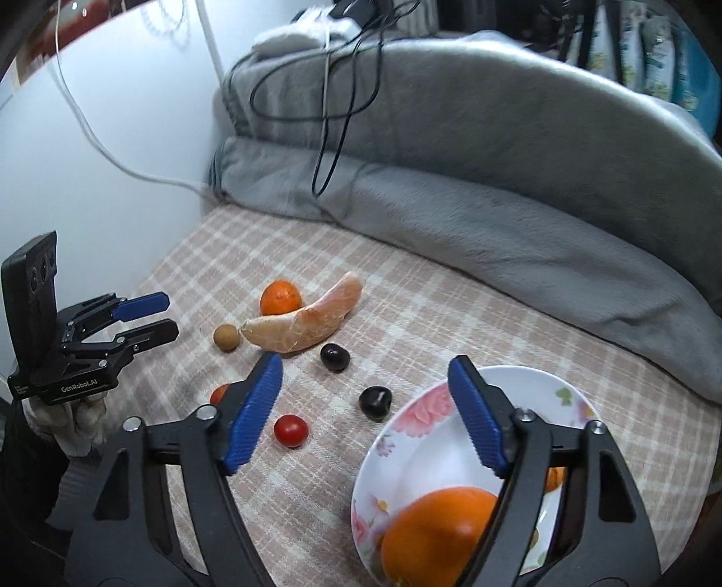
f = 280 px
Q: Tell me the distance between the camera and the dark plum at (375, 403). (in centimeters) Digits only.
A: 17.9
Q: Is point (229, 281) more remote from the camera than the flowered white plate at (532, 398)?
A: Yes
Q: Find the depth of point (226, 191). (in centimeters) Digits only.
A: 37.9
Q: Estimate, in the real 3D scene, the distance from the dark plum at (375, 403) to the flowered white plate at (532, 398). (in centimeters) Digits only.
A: 11.1
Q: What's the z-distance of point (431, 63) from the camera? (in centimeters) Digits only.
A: 17.3
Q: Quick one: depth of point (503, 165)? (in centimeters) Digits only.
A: 20.8
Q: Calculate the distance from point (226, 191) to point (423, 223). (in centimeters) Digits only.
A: 31.1
